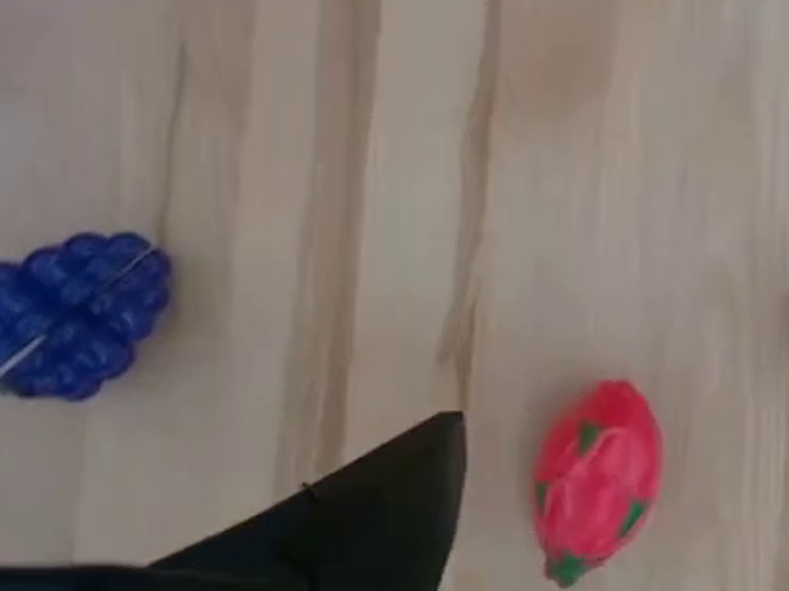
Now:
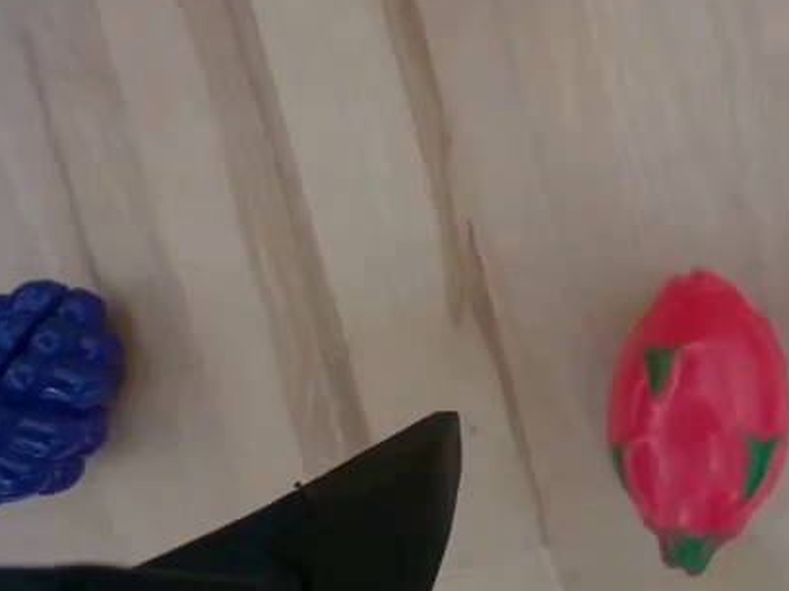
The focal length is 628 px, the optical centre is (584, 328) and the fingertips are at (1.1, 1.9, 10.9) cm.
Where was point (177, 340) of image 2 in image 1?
[211, 309]
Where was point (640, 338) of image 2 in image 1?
[579, 415]
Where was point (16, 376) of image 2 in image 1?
[98, 303]
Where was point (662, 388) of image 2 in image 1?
[586, 451]
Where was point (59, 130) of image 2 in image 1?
[179, 125]
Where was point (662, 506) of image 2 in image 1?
[558, 532]
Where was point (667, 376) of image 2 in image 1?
[591, 445]
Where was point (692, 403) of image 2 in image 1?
[602, 466]
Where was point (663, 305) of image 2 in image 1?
[598, 397]
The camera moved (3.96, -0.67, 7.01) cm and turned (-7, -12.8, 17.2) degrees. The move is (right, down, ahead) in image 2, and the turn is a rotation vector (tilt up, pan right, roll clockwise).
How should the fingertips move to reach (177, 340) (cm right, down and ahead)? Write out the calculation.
Match in image 1: (211, 309)
Lens distortion: small
Corrected for the turn = (211, 309) rotated by (7, 12.8, -17.2) degrees = (378, 319)
Disparity in x = 378 - 177 = 201 px
Pixels from centre = 378 - 584 = -206 px
Depth = (focal length * move right - pixels from centre * move ahead) / disparity = (628 * 3.96 - (-206) * 7.01) / 201 = (2486.88 - (-1444.06)) / 201 = 3930.94 / 201 = 19.6 cm
Right of the camera ≈ -12.9 cm
Down from the camera ≈ 0.4 cm
Offset = (right, down, depth) - fingertips = (-12.9, 0.4, 19.6) - (1.1, 1.9, 10.9) = (-14.0, -1.5, 8.7) cm
Between the fingers? no
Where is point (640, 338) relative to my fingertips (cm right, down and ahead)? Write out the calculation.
Match in image 1: (579, 415)
Lens distortion: small
Corrected for the turn = (579, 415) rotated by (7, 12.8, -17.2) degrees = (734, 316)
Disparity in x = 734 - 640 = 94 px
Pixels from centre = 734 - 584 = 150 px
Depth = (focal length * move right - pixels from centre * move ahead) / disparity = (628 * 3.96 - 150 * 7.01) / 94 = (2486.88 - 1051.5) / 94 = 1435.38 / 94 = 15.3 cm
Right of the camera = (x - centre x) * depth / focal length = (640 - 584) * 15.3 / 628 = 1.4 cm
Down from the camera = (y - centre y) * depth / focal length = (338 - 328) * 15.3 / 628 = 0.2 cm
Offset = (right, down, depth) - fingertips = (1.4, 0.2, 15.3) - (1.1, 1.9, 10.9) = (0.3, -1.7, 4.4) cm
Between the fingers? no
